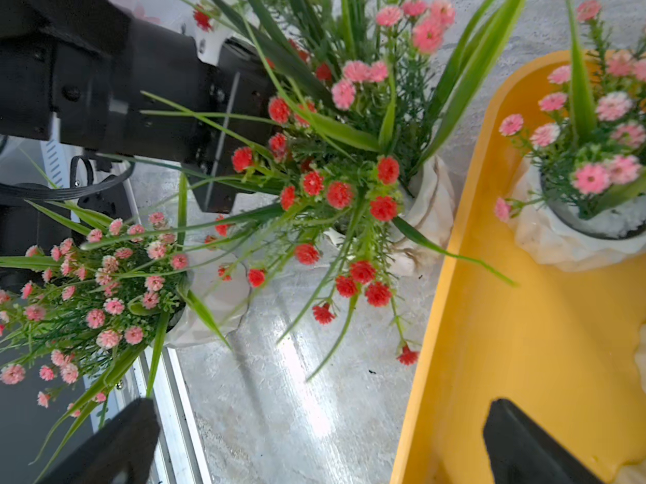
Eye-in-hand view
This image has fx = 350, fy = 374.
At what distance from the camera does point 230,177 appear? I'd estimate 5.7 in.
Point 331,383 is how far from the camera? Looks like 12.2 in.
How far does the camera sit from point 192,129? About 5.8 in from the camera.
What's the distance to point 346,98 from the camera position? Point 346,98 sits about 5.4 in away.
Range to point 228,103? Close to 5.6 in.
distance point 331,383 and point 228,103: I get 9.5 in.
